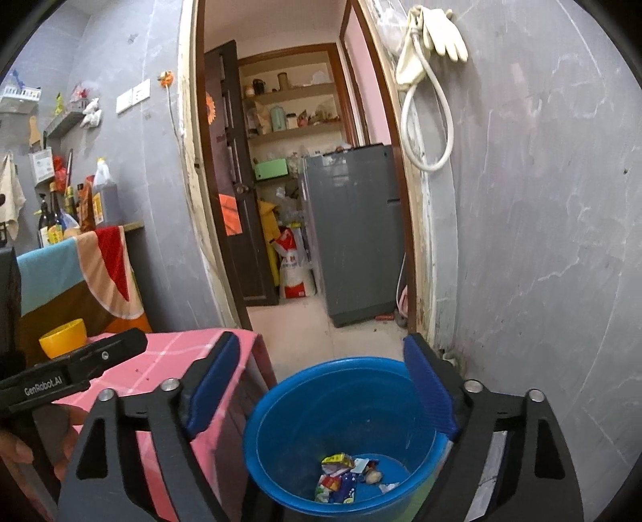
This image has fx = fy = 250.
Input: distance from camera to point [315, 316]?
Output: 1.435 m.
Input: point [250, 343] further from lens than point [291, 218]
Answer yes or no.
Output: No.
Input: I need to know which of point [173, 391] and point [207, 129] is farther from the camera.
Output: Point [207, 129].
Input: how about point [311, 201], is it farther than 0.5 m from the camera
Answer yes or no.
Output: Yes.
Input: distance camera point [268, 468]
Output: 0.234 m.
Input: Please estimate how far point [268, 468] lies from point [207, 129].
Output: 0.978 m.
